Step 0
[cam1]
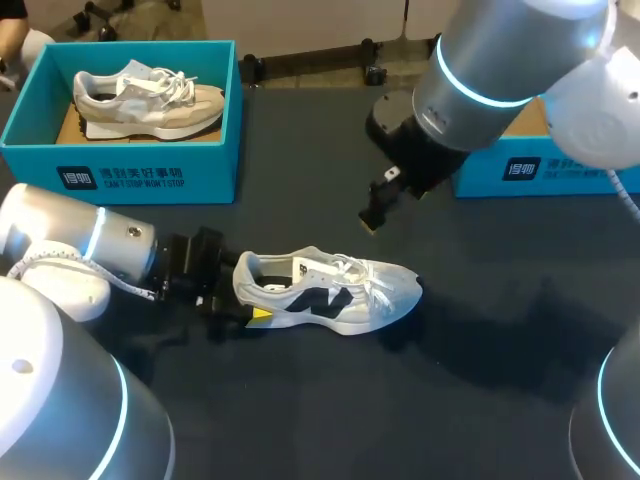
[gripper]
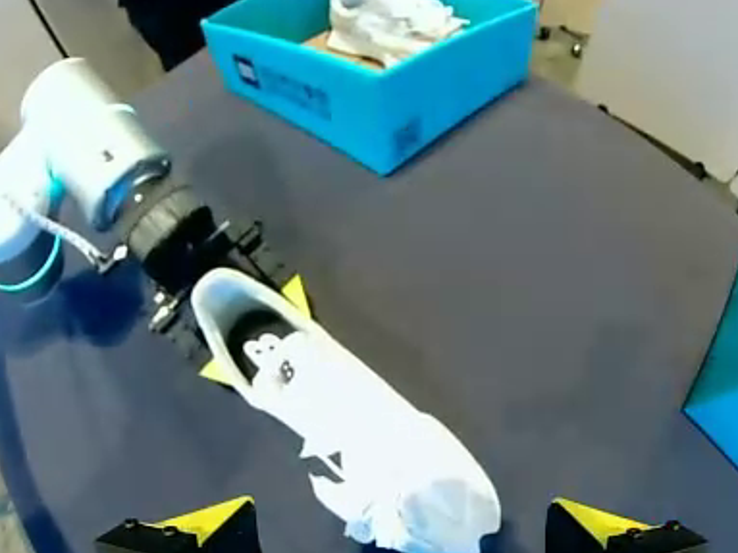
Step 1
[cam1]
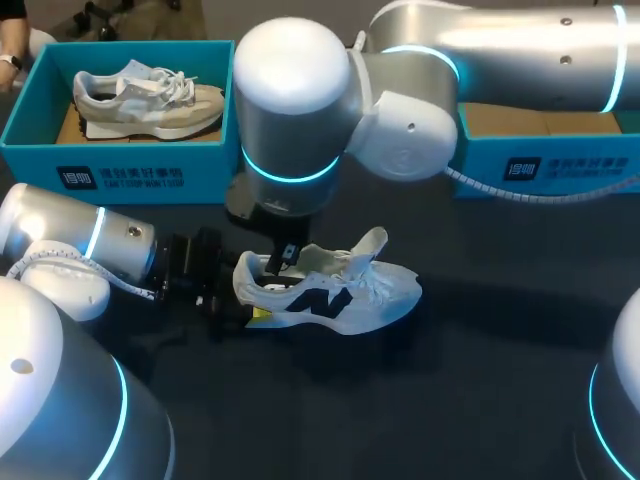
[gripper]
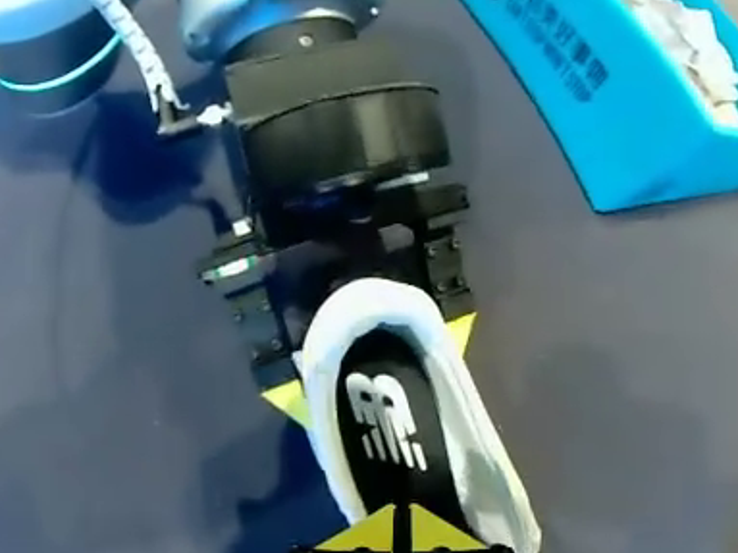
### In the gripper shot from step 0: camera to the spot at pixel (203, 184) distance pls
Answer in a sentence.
Its depth is about 503 mm.

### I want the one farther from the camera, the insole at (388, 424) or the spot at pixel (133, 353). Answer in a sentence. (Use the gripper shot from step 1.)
My answer is the spot at pixel (133, 353).

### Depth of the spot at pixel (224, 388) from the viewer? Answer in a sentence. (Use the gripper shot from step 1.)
It's 238 mm away.

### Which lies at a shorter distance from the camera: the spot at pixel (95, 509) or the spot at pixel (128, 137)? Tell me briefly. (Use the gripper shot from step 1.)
the spot at pixel (95, 509)

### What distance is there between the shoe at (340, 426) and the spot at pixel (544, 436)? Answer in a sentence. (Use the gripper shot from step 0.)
My estimate is 185 mm.

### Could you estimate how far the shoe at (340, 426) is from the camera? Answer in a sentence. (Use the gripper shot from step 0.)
It's about 252 mm away.

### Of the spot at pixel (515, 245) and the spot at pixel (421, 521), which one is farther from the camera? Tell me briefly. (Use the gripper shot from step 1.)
The spot at pixel (515, 245).

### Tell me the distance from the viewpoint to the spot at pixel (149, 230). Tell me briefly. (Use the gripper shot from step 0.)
263 mm or so.

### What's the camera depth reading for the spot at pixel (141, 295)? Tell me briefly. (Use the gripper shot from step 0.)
Roughly 431 mm from the viewpoint.

